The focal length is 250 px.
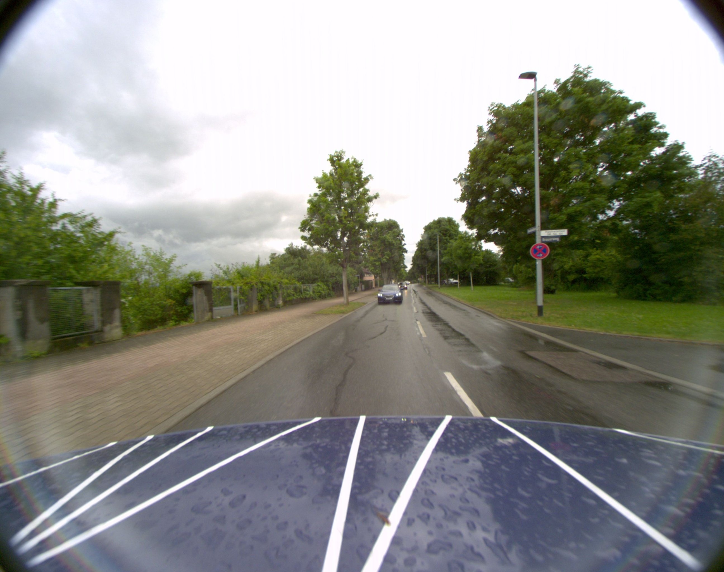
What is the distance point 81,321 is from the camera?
643cm

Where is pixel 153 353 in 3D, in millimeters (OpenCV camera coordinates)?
(-5040, 1542, 6108)

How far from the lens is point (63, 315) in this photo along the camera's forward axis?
5863 mm

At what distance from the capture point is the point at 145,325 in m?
13.9

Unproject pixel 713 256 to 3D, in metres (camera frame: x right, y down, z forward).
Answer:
(13.84, -1.29, 10.06)

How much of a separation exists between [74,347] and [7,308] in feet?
4.46

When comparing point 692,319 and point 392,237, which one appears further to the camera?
point 392,237

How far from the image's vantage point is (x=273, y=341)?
7.34 meters

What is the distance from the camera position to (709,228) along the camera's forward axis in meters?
10.2

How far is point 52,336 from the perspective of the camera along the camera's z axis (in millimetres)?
5705

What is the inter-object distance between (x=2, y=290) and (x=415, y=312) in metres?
13.5

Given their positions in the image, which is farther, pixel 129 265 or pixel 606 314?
pixel 129 265

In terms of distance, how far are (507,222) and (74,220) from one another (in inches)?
620

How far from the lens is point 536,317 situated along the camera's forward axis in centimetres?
1013

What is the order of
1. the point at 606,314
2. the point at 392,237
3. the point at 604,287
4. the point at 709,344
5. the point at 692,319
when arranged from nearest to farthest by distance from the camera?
1. the point at 709,344
2. the point at 692,319
3. the point at 606,314
4. the point at 604,287
5. the point at 392,237

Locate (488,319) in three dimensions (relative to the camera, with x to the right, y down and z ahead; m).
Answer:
(5.37, 1.32, 10.94)

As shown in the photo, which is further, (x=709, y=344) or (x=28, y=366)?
(x=709, y=344)

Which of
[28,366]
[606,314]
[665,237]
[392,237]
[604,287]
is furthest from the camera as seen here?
[392,237]

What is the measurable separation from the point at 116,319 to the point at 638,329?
14285 millimetres

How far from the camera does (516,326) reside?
29.8ft

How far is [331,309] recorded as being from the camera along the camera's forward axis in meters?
15.6

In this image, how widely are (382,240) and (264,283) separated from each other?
30.2 m

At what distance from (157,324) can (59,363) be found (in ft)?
30.3
